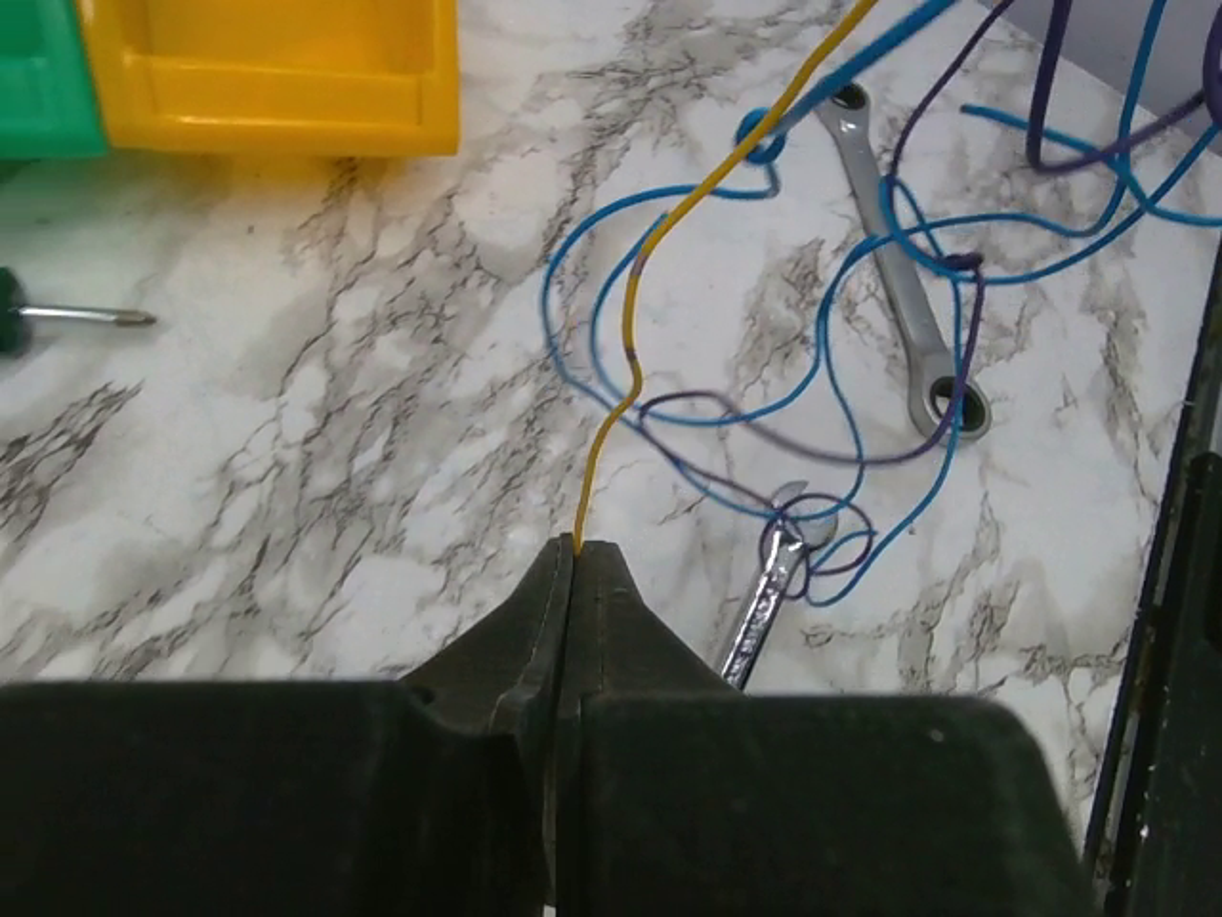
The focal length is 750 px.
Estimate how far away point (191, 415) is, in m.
0.260
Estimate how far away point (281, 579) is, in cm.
24.5
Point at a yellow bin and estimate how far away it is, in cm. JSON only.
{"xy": [333, 77], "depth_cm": 26.8}
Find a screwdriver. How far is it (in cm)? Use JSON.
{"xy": [14, 306], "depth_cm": 24.3}
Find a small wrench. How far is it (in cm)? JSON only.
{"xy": [787, 549], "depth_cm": 29.3}
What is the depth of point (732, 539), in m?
0.292
